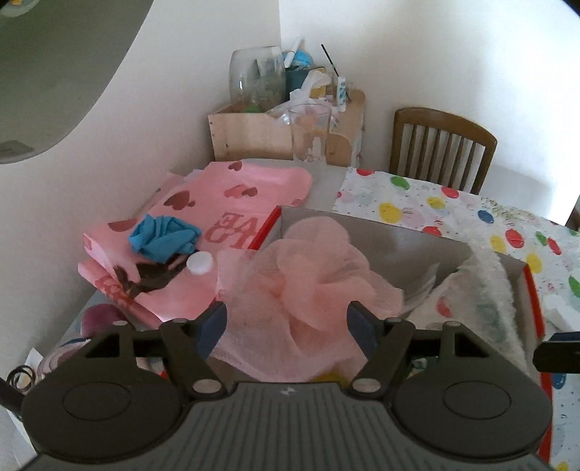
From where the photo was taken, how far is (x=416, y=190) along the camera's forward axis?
1.557ft

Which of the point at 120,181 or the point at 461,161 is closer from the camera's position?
the point at 120,181

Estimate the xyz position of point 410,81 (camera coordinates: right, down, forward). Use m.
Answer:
(0.483, -0.621, 0.854)

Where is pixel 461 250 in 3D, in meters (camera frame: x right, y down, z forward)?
(0.166, 0.010, 0.223)

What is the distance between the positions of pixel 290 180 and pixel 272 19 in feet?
2.568

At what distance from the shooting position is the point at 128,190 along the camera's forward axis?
421 mm

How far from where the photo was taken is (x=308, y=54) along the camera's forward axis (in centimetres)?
89.8

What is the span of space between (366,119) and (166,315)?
3.463ft

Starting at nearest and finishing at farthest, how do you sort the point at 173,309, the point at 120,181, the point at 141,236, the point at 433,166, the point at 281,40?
the point at 173,309
the point at 141,236
the point at 120,181
the point at 281,40
the point at 433,166

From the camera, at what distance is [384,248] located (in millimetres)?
256

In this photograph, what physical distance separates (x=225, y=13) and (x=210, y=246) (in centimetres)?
62.5

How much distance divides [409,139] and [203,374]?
1.151m

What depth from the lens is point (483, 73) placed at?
703 millimetres

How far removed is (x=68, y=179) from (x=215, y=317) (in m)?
0.362

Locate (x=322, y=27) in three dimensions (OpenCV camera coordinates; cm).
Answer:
(13.3, -82.2, 80.9)

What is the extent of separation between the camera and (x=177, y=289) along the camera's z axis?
30.4 centimetres

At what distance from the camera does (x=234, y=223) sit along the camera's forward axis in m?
0.398

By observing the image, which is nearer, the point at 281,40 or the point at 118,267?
the point at 118,267

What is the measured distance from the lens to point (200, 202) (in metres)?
0.447

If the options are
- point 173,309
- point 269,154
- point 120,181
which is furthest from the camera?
point 269,154

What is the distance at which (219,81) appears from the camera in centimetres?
59.7

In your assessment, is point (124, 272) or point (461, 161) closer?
point (124, 272)

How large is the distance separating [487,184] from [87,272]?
142.5 cm
